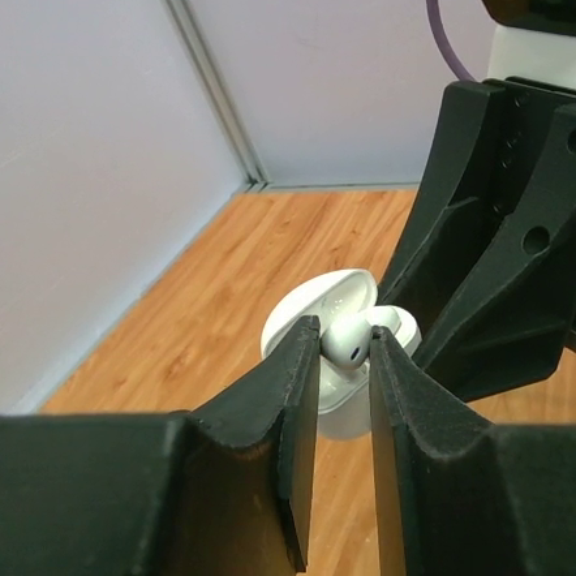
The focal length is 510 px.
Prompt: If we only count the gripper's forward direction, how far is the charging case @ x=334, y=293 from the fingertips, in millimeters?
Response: 18 mm

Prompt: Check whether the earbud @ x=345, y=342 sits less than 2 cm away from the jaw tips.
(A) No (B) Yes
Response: B

